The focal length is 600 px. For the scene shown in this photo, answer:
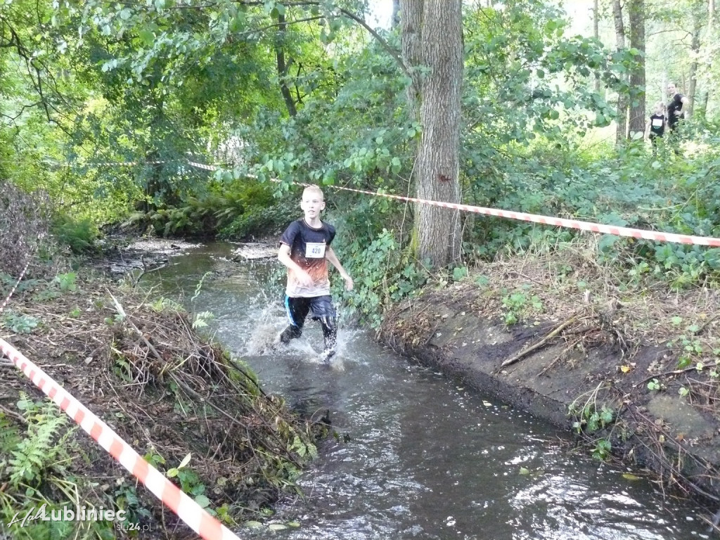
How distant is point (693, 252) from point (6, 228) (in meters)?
7.40

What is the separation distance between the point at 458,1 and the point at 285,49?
18.7 feet

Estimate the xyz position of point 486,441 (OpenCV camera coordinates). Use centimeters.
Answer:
(106, 143, 498)

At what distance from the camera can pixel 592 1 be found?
26.9 metres

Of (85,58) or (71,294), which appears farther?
(85,58)

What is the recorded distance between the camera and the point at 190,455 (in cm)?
351

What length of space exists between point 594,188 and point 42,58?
9572mm

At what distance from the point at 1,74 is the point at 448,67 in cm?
792

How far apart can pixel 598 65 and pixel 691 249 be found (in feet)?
9.29

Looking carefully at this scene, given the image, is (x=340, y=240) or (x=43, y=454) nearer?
(x=43, y=454)

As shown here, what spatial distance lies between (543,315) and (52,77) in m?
9.92

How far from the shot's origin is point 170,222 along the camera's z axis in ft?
59.2

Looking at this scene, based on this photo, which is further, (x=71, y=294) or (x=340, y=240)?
(x=340, y=240)

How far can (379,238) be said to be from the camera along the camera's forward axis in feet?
28.8

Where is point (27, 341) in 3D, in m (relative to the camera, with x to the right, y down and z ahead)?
(-2.40, 0.51, 4.30)

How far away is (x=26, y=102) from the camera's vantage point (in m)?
11.6

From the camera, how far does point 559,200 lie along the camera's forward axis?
330 inches

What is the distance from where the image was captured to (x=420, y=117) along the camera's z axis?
8.02m

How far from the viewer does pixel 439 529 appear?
374cm

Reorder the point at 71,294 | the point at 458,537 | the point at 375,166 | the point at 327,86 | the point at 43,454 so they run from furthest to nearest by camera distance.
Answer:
the point at 327,86 > the point at 375,166 > the point at 71,294 > the point at 458,537 > the point at 43,454

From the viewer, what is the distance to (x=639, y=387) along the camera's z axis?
488cm

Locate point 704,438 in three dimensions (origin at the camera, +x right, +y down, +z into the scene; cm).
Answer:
(247, 120, 427)

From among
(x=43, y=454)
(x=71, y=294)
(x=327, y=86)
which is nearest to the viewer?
(x=43, y=454)
